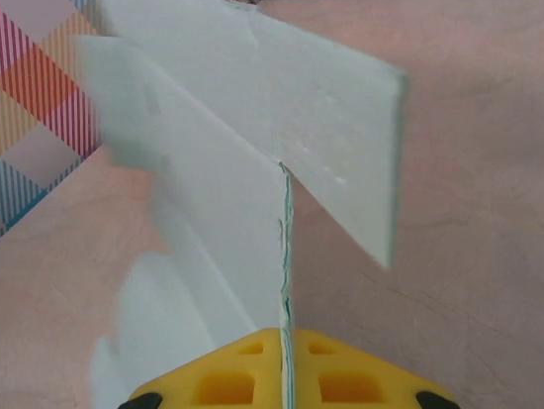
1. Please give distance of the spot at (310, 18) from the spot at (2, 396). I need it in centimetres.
58.8cm
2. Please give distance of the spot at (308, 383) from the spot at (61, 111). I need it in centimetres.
73.7cm
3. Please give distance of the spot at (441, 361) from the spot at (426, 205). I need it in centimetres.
10.9cm
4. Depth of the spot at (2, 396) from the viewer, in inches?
14.9in
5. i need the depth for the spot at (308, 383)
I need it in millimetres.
66mm
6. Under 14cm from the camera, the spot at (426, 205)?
no
